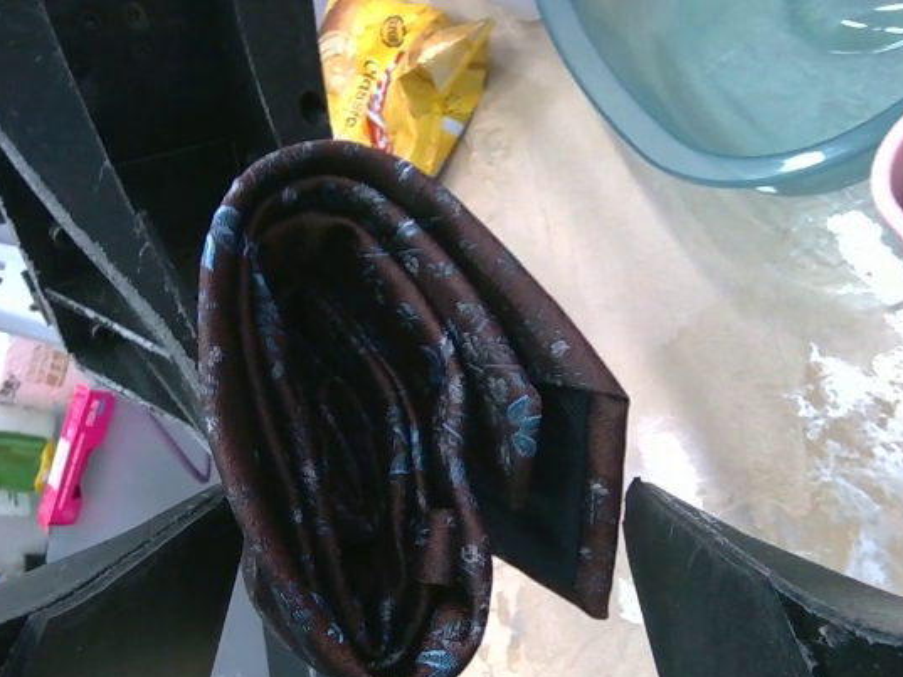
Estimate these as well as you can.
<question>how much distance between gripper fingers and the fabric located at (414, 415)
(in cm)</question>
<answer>2.9</answer>
